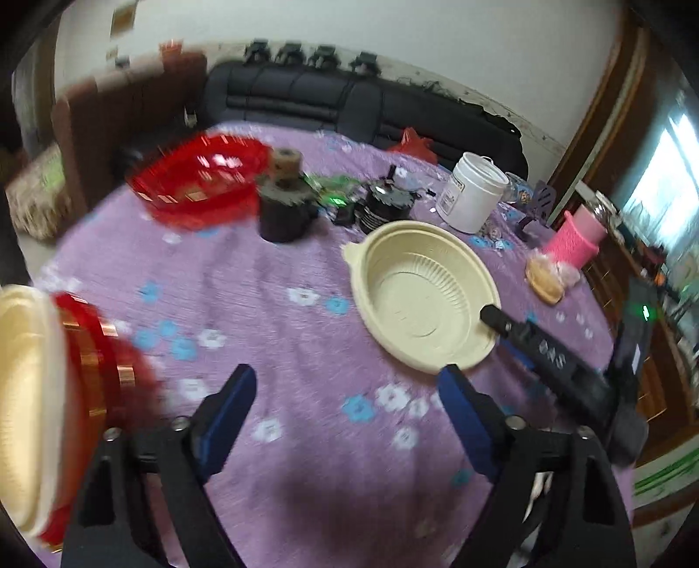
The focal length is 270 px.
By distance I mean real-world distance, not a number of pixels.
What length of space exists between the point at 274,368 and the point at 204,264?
0.126 m

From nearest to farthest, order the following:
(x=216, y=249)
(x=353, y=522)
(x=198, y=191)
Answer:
1. (x=353, y=522)
2. (x=216, y=249)
3. (x=198, y=191)

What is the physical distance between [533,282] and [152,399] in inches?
19.16

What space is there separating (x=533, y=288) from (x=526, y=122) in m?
1.508

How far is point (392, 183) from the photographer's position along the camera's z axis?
0.298 metres

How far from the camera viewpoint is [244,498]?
5.17 inches

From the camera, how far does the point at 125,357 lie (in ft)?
0.527

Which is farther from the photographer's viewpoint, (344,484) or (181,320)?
(181,320)

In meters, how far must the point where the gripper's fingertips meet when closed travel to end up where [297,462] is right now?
0.093

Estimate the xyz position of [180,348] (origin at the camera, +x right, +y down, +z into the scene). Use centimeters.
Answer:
(-13.5, 4.4, 18.3)

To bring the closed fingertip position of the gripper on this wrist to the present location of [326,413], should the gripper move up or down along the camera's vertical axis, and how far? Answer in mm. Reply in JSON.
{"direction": "down", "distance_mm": 54}

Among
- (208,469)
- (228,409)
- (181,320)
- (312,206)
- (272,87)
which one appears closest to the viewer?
(208,469)

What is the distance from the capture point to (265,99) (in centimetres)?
102.7

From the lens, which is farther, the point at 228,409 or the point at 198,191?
the point at 198,191

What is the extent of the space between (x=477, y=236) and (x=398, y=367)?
285mm

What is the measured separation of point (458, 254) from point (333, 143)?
36.3 centimetres

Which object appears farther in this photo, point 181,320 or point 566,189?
point 566,189

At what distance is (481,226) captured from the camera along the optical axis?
0.386 meters

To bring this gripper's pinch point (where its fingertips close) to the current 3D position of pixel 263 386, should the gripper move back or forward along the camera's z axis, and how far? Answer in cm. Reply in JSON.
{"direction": "forward", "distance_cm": 5.6}

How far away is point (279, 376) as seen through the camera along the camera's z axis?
0.636ft

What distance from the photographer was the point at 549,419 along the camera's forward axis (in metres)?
0.213

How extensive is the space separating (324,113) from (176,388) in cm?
129.9

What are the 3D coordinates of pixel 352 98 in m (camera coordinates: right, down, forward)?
(0.024, -0.924, 1.025)

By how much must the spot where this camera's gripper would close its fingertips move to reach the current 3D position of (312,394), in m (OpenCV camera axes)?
(-0.027, 0.041, 0.061)

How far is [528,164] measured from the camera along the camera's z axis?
1.305m

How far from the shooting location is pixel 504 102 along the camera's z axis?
1057mm

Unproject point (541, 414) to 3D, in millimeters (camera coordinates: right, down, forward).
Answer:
(212, 132, 215)
